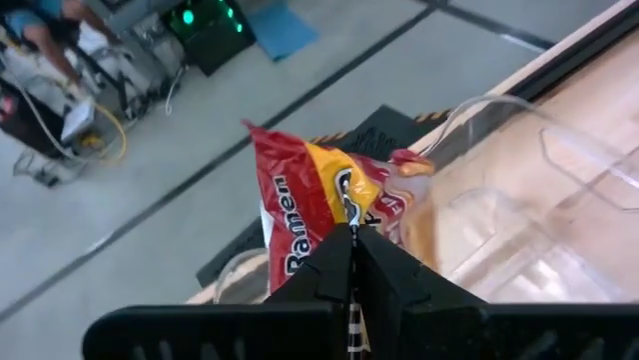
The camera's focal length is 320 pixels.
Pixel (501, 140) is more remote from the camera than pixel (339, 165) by 0.9 ft.
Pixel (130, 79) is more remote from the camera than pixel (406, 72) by 1.9 ft.
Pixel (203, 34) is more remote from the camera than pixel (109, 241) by 1.5 ft.
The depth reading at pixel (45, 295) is 5.6 ft.
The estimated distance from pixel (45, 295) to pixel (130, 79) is 4.7 ft.
